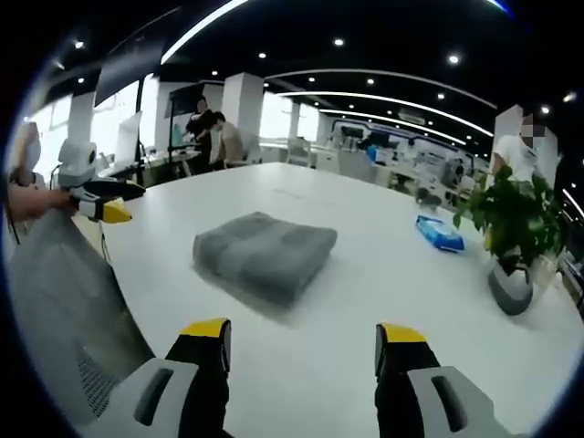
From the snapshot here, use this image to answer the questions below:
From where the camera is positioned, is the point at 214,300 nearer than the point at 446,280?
Yes

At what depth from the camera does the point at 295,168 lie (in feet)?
4.05

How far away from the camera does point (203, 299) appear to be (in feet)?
0.72

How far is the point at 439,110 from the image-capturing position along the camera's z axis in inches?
127.26

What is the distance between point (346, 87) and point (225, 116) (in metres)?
3.04

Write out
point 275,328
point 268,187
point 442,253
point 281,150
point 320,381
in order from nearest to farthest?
point 320,381, point 275,328, point 442,253, point 268,187, point 281,150

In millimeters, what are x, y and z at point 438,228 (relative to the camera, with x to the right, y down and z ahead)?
(410, -7, 462)

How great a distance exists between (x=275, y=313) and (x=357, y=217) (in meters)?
0.40

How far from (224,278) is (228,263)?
2.6 centimetres

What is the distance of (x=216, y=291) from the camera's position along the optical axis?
9.39 inches

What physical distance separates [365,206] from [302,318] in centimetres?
53.1

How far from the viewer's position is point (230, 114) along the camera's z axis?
324.9cm

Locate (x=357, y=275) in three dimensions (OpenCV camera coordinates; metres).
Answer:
(0.096, 0.074, 0.306)

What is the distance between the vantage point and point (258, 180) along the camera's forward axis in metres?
0.82

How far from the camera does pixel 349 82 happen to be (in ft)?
11.46

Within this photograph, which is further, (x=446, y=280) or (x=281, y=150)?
(x=281, y=150)

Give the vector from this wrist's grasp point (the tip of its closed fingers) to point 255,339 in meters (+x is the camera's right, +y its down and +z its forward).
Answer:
(-0.059, 0.064, 0.056)

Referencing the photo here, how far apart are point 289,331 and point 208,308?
4.12 inches

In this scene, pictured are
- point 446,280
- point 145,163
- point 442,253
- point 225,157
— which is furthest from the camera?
point 225,157

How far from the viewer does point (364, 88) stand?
3.65 metres

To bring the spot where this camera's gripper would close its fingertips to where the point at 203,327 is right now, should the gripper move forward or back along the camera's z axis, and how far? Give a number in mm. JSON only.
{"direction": "back", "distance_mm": 41}

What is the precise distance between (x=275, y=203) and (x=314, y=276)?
0.33 m

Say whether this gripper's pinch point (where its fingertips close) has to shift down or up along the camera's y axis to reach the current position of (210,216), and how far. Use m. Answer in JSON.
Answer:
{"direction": "up", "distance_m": 0.091}

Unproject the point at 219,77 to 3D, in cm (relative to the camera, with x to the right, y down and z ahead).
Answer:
(-178.3, -343.3, 298.5)

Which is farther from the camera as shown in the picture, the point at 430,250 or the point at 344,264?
the point at 430,250

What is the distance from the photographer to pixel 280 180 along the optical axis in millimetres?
856

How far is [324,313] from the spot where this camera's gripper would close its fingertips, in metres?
0.12
